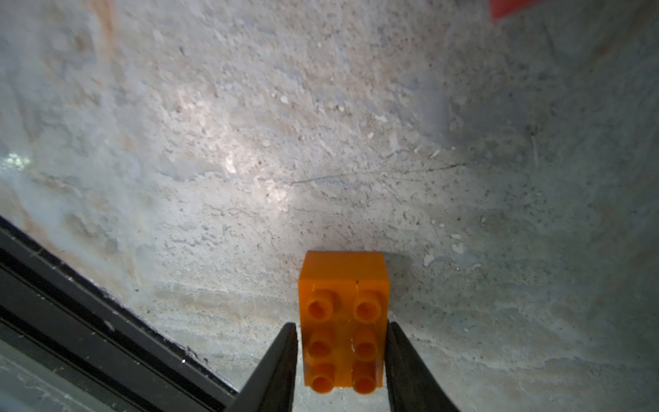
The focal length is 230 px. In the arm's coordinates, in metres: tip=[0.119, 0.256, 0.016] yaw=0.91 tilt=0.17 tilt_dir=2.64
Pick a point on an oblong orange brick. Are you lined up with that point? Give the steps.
Oblong orange brick: at (343, 285)
Going straight down, the gripper lands at: (335, 336)
Offset right in the image ≈ 0.004 m
Offset up in the image ≈ 0.028 m
Image right, in the arm's axes = (cos(yaw), sin(yaw)) = (cos(0.91), sin(0.91)) = (0.614, 0.790)
Image up, in the arm's axes = (-sin(yaw), cos(yaw)) = (-0.790, 0.614)
Move = offset right * image right + offset up * image up = 0.004 * (0.614, 0.790) + 0.028 * (-0.790, 0.614) = (-0.020, 0.020) m
Target = tip + move = (0.119, 0.256) + (-0.020, 0.020) = (0.099, 0.276) m
Distance to move = sqrt((-0.020)^2 + 0.020^2) = 0.028 m
Lined up (within 0.02 m)? 0.028 >= 0.02, so no
